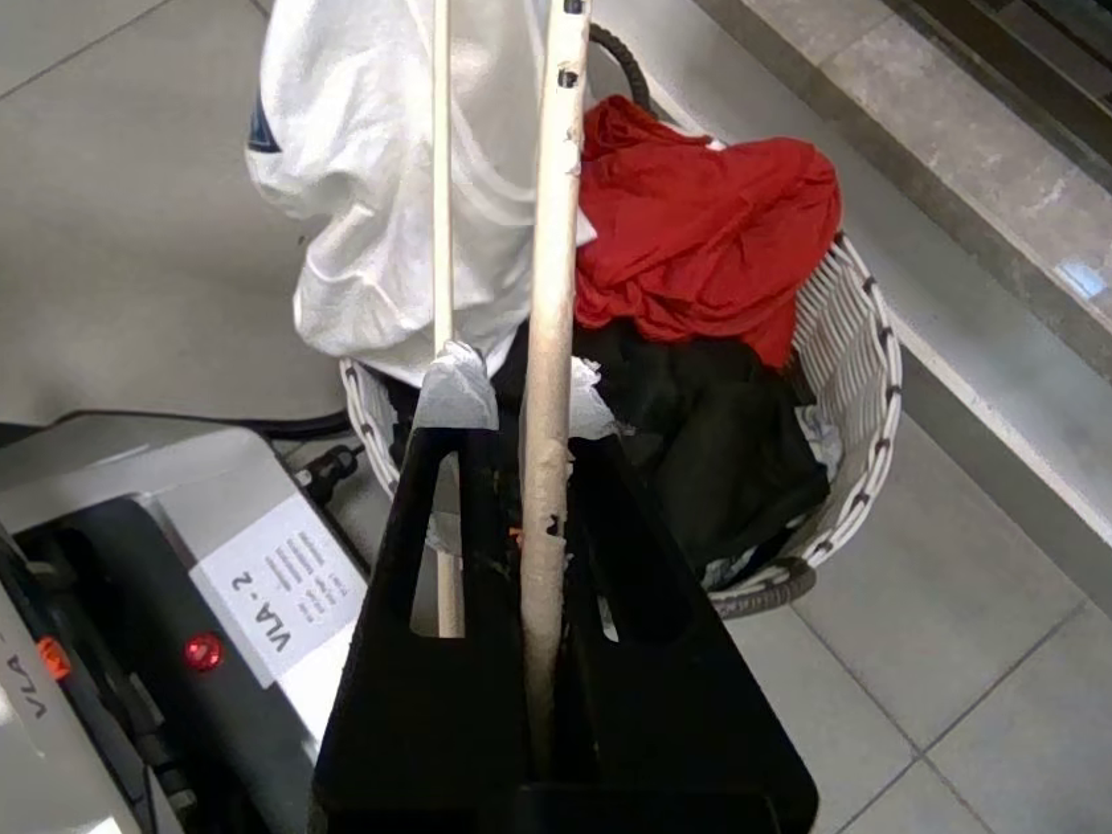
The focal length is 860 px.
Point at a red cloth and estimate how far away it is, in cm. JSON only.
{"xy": [715, 221], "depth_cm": 56.1}
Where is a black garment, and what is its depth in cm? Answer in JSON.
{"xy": [715, 442], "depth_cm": 55.8}
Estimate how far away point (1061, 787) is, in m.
0.756
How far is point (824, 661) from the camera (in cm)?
81.3
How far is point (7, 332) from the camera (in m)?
1.043
